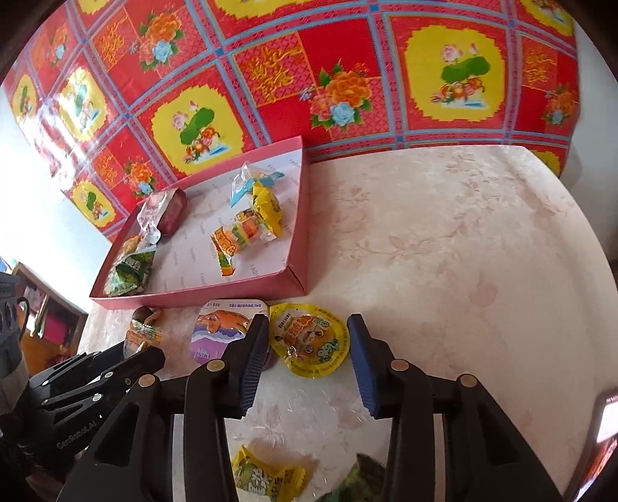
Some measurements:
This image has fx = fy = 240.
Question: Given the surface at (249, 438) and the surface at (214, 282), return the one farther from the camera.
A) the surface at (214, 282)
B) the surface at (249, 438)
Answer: A) the surface at (214, 282)

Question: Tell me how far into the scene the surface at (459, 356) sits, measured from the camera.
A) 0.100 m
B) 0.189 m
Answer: A) 0.100 m

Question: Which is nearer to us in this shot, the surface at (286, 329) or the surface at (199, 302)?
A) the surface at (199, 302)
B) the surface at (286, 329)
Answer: B) the surface at (286, 329)

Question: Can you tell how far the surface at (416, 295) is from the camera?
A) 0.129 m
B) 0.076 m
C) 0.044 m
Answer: A) 0.129 m

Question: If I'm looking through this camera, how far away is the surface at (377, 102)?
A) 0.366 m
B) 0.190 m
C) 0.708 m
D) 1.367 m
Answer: B) 0.190 m

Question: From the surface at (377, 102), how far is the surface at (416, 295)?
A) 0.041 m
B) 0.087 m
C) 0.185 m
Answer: C) 0.185 m

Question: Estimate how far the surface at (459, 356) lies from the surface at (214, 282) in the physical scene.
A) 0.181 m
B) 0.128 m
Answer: A) 0.181 m

